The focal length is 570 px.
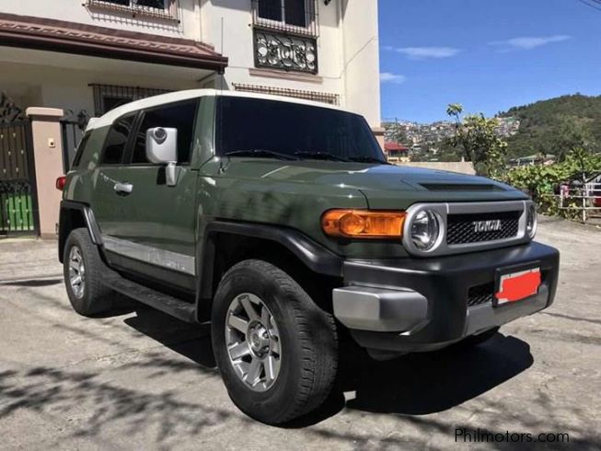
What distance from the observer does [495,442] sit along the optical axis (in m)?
2.99

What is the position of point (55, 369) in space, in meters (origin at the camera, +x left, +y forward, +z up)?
(1.76, 4.07, -1.03)

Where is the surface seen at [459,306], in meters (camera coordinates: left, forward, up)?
(-0.79, 2.83, -0.40)

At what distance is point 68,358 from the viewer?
4309mm

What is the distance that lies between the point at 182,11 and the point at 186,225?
9.56m

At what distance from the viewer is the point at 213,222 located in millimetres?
3477

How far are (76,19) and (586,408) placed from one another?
1061 centimetres

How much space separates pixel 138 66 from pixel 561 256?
8650 mm

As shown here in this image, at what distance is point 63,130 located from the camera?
32.9 ft

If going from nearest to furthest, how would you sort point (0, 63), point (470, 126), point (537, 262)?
point (537, 262) < point (0, 63) < point (470, 126)

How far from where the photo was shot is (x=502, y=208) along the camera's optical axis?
3.43 metres

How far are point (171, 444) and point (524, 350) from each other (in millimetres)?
2888

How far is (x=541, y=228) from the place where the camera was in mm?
14289

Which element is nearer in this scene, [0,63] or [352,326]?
[352,326]

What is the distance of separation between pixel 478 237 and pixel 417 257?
1.86 feet

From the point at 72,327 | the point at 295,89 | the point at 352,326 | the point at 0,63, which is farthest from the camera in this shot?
the point at 295,89

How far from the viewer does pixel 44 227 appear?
954 cm

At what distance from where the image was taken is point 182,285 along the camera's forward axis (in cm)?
397

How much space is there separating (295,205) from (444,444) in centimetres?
147

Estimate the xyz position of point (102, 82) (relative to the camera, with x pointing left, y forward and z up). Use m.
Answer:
(3.92, 11.26, 2.84)

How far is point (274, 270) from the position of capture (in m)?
3.13

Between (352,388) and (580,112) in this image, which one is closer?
(352,388)
